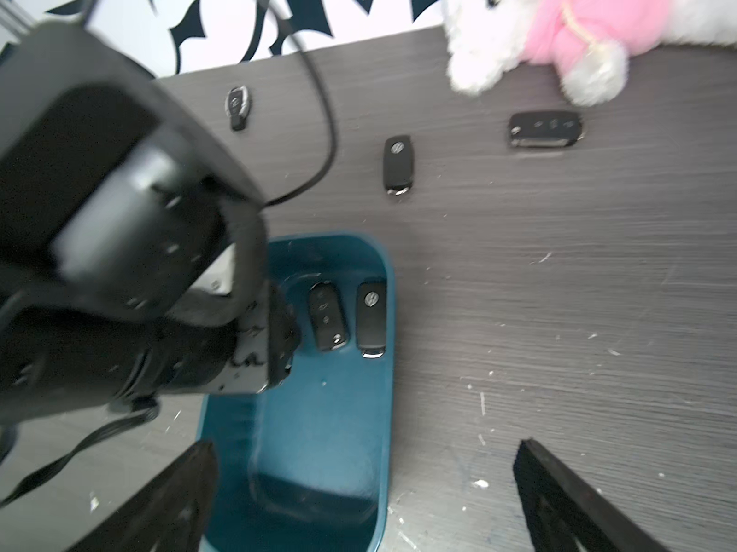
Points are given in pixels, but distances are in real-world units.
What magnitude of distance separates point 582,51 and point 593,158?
93mm

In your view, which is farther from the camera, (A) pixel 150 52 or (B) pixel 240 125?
(A) pixel 150 52

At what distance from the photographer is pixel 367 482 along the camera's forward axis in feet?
0.888

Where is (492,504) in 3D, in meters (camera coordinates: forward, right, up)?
(0.240, 0.097, -0.168)

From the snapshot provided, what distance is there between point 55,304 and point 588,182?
0.375 metres

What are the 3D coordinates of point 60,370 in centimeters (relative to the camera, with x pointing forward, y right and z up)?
(10.3, -10.1, -2.9)

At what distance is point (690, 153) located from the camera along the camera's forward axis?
273mm

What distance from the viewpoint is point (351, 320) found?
1.048 ft

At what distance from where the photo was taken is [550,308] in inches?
10.63

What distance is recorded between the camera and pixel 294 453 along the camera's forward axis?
0.298 m

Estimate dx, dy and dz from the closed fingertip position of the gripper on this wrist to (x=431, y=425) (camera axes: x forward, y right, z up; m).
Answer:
(0.177, 0.053, -0.072)

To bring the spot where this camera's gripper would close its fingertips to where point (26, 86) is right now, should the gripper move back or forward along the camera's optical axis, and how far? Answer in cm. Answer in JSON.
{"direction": "back", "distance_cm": 2.3}

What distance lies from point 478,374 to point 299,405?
0.175 metres

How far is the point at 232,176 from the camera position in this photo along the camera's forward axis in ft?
0.364

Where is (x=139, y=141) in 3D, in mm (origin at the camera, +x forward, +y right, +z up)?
(84, -61, 34)

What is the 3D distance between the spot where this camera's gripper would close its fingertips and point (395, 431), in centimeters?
20.3

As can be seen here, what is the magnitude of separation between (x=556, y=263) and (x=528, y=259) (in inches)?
0.91

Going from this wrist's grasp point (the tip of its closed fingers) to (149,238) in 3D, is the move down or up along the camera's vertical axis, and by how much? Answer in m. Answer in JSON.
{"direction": "up", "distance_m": 0.061}

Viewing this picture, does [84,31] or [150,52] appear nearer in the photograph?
[84,31]

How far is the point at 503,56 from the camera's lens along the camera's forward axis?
0.338 metres

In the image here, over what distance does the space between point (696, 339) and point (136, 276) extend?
0.352 meters

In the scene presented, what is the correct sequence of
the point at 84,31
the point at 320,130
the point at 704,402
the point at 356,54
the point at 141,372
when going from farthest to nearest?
the point at 356,54 > the point at 320,130 > the point at 704,402 > the point at 141,372 > the point at 84,31

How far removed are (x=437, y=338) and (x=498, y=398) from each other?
0.069 m

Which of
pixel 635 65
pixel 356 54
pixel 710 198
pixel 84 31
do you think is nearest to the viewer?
pixel 84 31

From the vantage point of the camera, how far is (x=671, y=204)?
26.4cm

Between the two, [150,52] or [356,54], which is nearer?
[356,54]

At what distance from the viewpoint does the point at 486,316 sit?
11.23 inches
